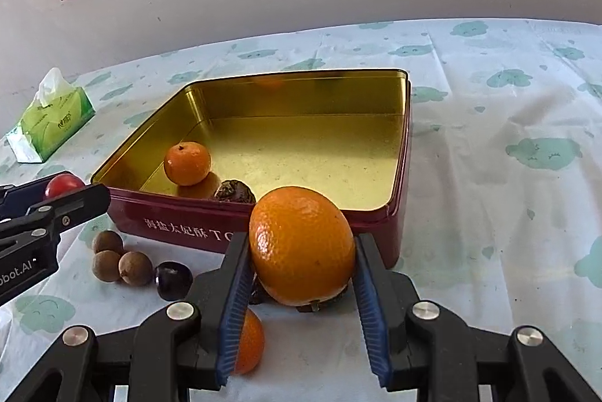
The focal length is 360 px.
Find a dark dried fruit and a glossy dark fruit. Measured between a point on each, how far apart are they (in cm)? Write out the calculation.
Dark dried fruit: at (241, 192), depth ≈ 25.5 cm
Glossy dark fruit: at (174, 278), depth ≈ 20.3 cm
Difference in the image plane ≈ 6.1 cm
Depth difference = 25.5 - 20.3 = 5.2 cm
Straight-line distance = √(difference in the image plane² + depth difference²) = √(6.1² + 5.2²) = 8.0 cm
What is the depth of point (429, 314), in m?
0.07
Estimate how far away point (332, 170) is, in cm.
29.0
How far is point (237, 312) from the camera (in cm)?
8.6
